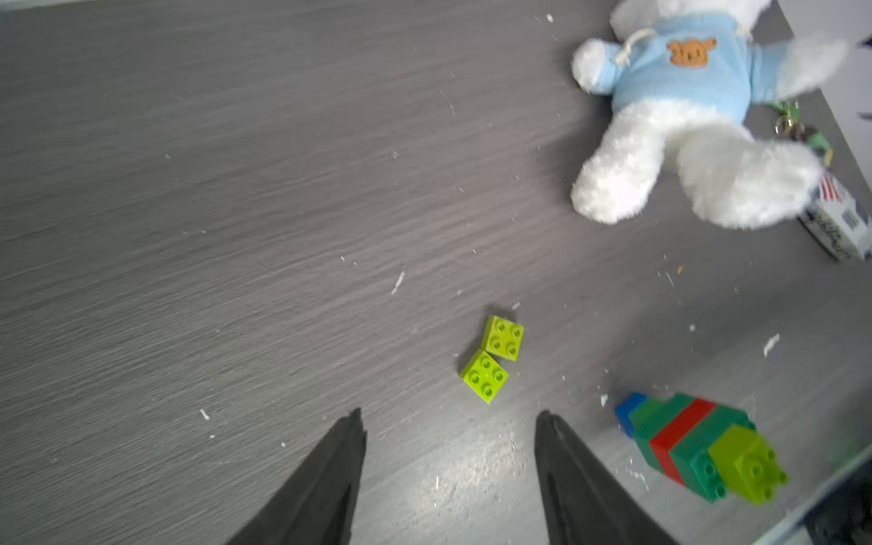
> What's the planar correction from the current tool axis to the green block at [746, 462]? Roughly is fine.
right: 20 cm, down: 12 cm
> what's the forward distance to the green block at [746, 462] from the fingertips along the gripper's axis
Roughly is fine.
6 cm
